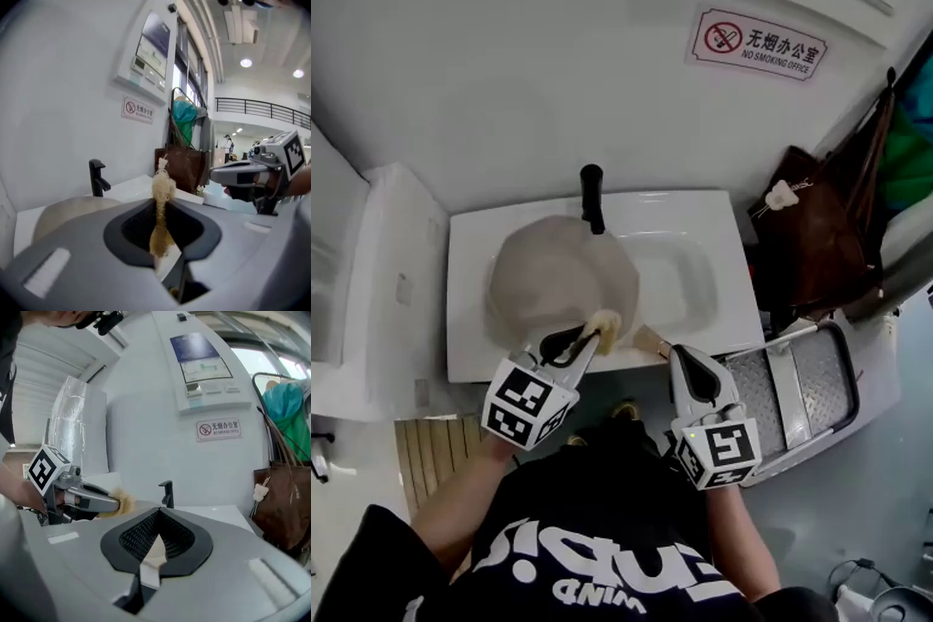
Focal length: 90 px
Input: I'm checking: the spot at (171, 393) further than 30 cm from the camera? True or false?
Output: True
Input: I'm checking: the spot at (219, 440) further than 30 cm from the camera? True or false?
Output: True
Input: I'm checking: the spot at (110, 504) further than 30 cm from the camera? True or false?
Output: False
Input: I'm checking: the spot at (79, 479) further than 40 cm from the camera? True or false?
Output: False
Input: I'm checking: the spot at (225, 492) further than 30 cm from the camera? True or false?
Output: True
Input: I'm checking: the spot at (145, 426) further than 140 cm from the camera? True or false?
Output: False
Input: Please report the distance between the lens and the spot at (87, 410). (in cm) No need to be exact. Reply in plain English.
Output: It's roughly 49 cm from the lens.
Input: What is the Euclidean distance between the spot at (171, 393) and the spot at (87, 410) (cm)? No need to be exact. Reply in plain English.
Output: The distance is about 58 cm.
